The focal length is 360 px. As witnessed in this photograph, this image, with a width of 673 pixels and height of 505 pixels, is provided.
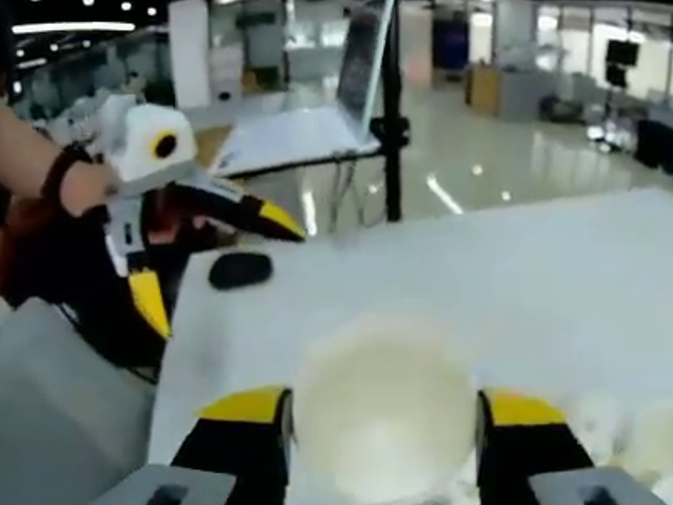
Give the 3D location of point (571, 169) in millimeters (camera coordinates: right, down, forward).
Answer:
(2309, -817, 2918)

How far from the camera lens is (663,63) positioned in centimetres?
265.6

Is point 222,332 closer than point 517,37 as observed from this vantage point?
Yes

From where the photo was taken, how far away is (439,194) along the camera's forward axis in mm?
2622

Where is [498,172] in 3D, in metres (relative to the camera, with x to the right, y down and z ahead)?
(1.457, -0.720, 2.932)

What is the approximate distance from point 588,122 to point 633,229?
15.081ft

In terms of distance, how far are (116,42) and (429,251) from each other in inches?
262.70

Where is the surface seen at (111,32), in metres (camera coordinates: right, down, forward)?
(-4.069, -3.659, 4.405)

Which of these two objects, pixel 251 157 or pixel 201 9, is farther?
pixel 201 9

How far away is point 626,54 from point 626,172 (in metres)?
1.511

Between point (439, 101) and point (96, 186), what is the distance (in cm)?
533.6

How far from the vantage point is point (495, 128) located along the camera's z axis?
399.4 cm

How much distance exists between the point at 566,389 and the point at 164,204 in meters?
0.450

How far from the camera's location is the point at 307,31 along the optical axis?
4.720m

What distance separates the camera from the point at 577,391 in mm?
295

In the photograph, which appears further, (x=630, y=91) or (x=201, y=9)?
(x=201, y=9)

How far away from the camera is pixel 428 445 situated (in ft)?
0.333

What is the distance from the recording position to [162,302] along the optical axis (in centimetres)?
23.3

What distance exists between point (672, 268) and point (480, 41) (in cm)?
534.2

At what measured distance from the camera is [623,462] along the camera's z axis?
0.529 ft

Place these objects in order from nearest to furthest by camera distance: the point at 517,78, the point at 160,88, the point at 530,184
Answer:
the point at 530,184 → the point at 517,78 → the point at 160,88

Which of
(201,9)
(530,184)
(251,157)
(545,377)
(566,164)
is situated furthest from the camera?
(201,9)

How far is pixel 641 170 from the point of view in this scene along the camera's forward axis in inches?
110.79
